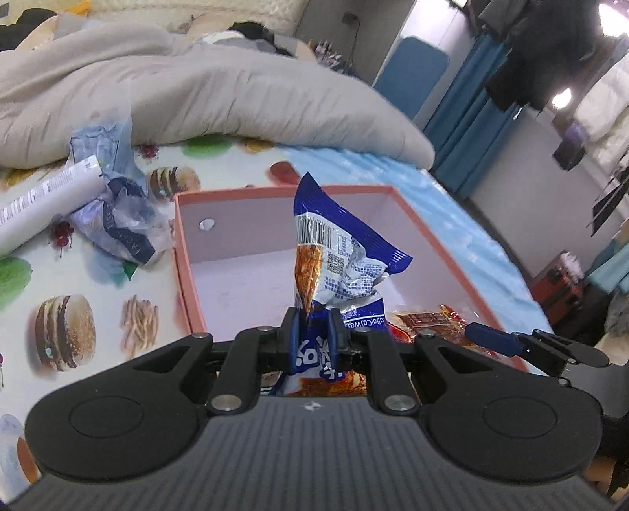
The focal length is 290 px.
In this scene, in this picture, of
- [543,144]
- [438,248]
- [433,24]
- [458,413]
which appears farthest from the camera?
[543,144]

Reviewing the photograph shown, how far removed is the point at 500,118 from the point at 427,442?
2218mm

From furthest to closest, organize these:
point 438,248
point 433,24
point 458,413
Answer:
point 433,24 → point 438,248 → point 458,413

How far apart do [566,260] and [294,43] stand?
6.143ft

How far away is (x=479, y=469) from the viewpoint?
0.035 metres

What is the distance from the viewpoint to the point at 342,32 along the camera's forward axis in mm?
1596

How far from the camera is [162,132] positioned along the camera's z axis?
1.547 feet

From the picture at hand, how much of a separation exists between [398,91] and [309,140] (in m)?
1.171

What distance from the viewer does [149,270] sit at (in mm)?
326

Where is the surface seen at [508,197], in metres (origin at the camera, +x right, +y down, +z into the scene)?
(1.437, -0.363, 1.839)

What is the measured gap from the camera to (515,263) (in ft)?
6.007

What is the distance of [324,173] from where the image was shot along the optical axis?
1.956 ft

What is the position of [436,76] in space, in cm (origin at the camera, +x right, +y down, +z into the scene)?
(63.3, -88.6, 126.6)

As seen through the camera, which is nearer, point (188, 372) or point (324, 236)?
point (188, 372)

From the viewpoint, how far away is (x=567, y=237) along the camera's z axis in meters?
1.472

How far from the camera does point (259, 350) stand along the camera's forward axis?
0.091 m

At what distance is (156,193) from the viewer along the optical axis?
40.5 centimetres

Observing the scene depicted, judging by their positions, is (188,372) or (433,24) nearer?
(188,372)

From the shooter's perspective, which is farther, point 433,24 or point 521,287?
point 433,24

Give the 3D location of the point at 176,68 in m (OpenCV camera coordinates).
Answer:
(-0.273, -0.349, 0.456)

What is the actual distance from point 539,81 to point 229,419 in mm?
1438

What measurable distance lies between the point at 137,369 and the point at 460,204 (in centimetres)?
236.2

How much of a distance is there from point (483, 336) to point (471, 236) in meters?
0.508
